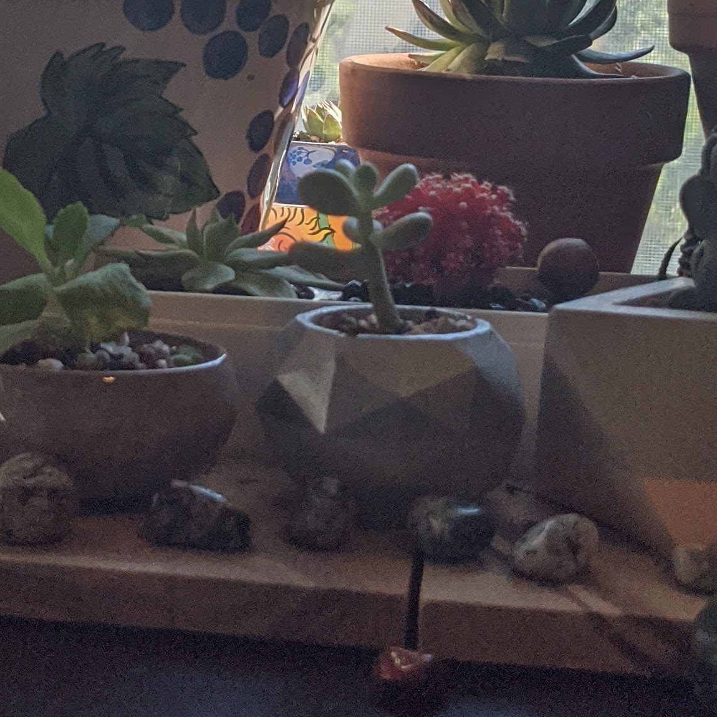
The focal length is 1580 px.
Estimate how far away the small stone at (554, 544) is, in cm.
35.5
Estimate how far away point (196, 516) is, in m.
0.372
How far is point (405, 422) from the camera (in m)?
0.384
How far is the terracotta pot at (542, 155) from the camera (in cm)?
63.1
